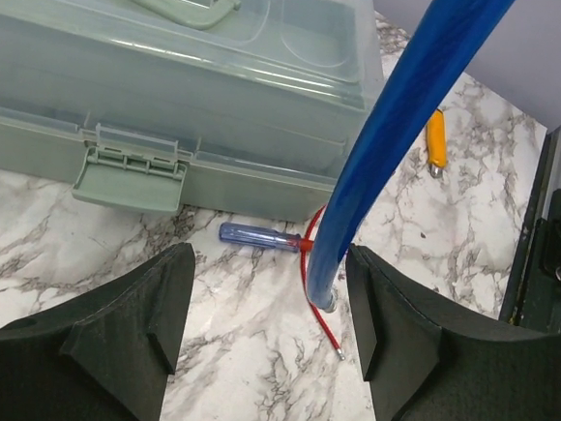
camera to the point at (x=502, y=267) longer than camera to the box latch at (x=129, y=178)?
Yep.
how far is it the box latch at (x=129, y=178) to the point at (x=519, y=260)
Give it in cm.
Approximately 56cm.
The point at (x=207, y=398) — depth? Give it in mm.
Approximately 363mm.
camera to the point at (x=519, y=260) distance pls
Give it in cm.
Approximately 57cm.
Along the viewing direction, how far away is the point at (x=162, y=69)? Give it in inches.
Approximately 11in.
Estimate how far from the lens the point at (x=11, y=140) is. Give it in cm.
Approximately 35cm.
